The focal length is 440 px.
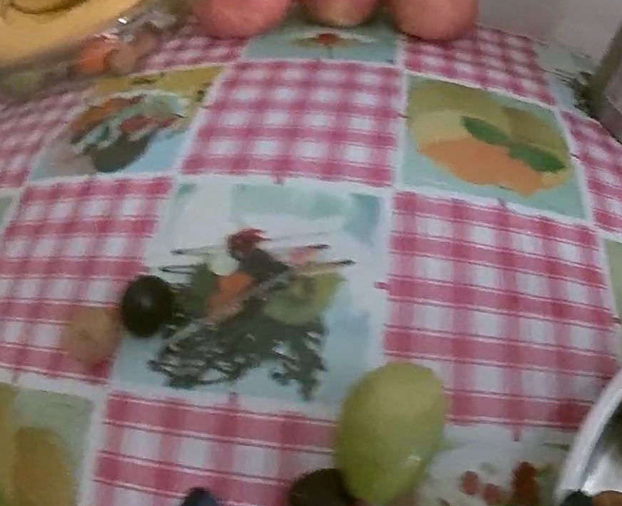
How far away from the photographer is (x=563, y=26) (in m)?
0.349

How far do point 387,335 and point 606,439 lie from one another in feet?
0.375

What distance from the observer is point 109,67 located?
1.058 feet

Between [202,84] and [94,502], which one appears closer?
[94,502]

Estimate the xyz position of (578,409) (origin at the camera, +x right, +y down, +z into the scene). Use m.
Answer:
(0.124, 0.068, 0.166)

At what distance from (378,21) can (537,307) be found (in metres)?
0.300

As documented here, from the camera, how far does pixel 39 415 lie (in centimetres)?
17.6

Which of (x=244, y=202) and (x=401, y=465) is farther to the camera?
(x=244, y=202)

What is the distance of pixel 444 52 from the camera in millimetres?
331

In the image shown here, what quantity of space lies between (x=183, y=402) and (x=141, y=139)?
17.9cm

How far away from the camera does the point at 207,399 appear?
0.178 m

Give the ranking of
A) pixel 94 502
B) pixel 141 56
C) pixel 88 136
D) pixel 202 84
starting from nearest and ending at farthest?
pixel 94 502 → pixel 88 136 → pixel 202 84 → pixel 141 56

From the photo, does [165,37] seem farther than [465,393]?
Yes

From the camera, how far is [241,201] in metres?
0.237

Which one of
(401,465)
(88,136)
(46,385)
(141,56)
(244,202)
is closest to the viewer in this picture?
(401,465)

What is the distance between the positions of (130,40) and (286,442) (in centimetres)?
32.7

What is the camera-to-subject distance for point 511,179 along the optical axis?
0.799 feet

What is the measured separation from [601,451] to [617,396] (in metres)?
0.034

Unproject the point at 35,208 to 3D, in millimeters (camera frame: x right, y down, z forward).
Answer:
(-183, -41, 249)

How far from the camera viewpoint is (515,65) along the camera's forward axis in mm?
329

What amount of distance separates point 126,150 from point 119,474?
0.646ft

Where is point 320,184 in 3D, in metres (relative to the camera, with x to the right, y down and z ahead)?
(0.005, -0.038, 0.241)

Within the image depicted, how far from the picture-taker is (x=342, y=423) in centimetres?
14.4
